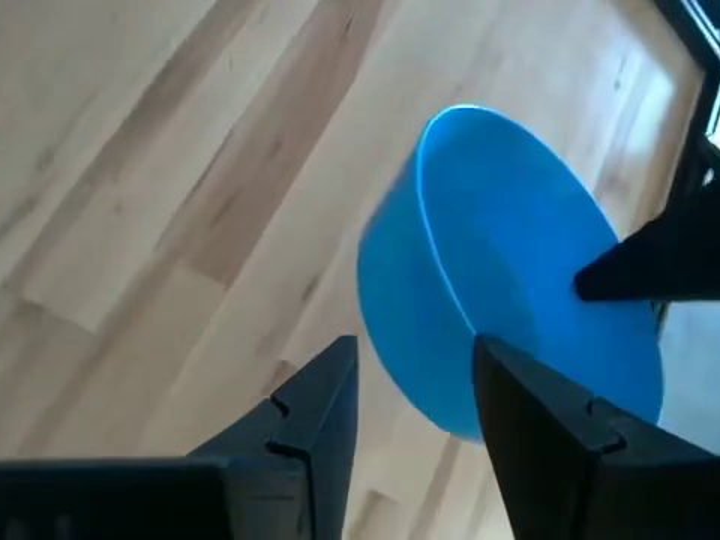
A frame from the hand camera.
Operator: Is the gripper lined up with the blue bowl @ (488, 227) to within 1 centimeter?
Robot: nope
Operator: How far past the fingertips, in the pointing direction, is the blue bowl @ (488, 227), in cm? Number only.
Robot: 10.2
